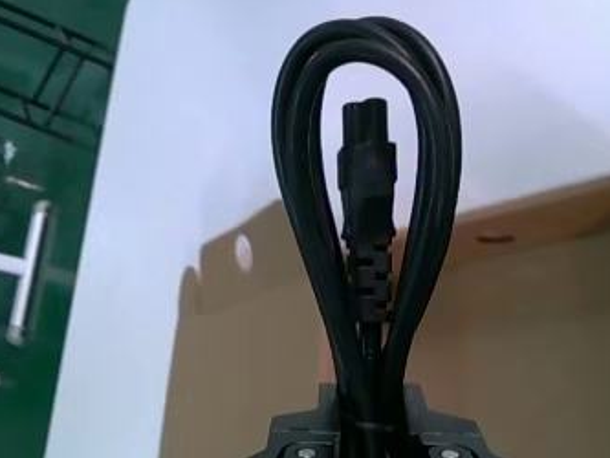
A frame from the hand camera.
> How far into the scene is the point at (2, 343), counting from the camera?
2.62 metres
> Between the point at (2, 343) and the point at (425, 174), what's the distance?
2.74 metres
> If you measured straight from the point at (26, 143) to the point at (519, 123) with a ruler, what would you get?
2.85 metres
